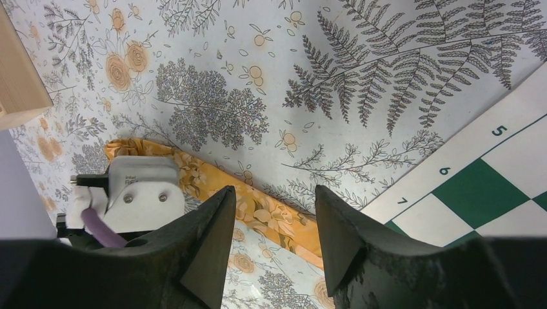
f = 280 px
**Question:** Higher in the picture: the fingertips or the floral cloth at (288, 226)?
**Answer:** The fingertips

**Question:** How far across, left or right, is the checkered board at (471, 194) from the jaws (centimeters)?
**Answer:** Right 12.7 centimeters

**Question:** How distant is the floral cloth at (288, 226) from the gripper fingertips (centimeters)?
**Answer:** 11.6 centimeters

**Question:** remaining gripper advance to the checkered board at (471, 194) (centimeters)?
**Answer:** 1.4 centimeters

